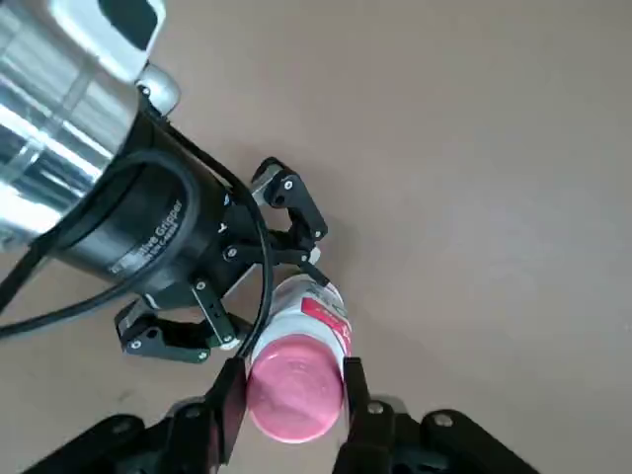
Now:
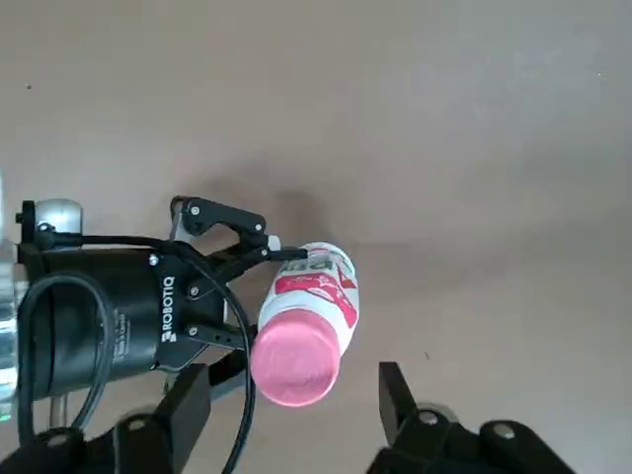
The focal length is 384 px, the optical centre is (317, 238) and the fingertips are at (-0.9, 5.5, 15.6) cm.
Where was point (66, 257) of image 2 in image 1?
[167, 142]
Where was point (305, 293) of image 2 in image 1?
[330, 332]
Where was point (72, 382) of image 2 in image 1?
[87, 262]
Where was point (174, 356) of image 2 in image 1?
[165, 297]
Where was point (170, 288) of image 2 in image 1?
[218, 235]
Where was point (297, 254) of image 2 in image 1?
[319, 279]
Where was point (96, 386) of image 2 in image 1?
[115, 288]
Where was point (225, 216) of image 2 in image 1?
[304, 207]
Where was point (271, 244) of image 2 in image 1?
[312, 254]
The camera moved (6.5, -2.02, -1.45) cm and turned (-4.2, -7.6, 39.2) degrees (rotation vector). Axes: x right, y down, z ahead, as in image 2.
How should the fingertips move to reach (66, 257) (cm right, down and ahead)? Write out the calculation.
Same point in image 1: (167, 142)
Lens distortion: small
Without the rotation = (167, 142) rotated by (4.2, 7.6, -39.2) degrees = (184, 216)
Shift in x = 184 - 66 = 118 px
Pixels from centre = 184 - 317 = -133 px
Depth = (focal length · move right - pixels from centre · move ahead) / shift = (384 · 6.5 - (-133) · (-1.45)) / 118 = (2496 - 192.85) / 118 = 2303.15 / 118 = 19.5 cm
Right of the camera ≈ -12.9 cm
Down from the camera ≈ 1.0 cm
Offset = (right, down, depth) - fingertips = (-12.9, 1.0, 19.5) - (-0.9, 5.5, 15.6) = (-12.0, -4.5, 3.9) cm
Between the fingers? no
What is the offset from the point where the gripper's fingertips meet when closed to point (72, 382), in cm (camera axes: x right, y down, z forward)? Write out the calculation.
Same point in image 1: (87, 262)
Lens distortion: small
Without the rotation = (87, 262) rotated by (4.2, 7.6, -39.2) degrees = (202, 349)
Shift in x = 202 - 72 = 130 px
Pixels from centre = 202 - 317 = -115 px
Depth = (focal length · move right - pixels from centre · move ahead) / shift = (384 · 6.5 - (-115) · (-1.45)) / 130 = (2496 - 166.75) / 130 = 2329.25 / 130 = 17.9 cm
Right of the camera ≈ -11.6 cm
Down from the camera ≈ 6.8 cm
Offset = (right, down, depth) - fingertips = (-11.6, 6.8, 17.9) - (-0.9, 5.5, 15.6) = (-10.7, 1.3, 2.3) cm
Between the fingers? no
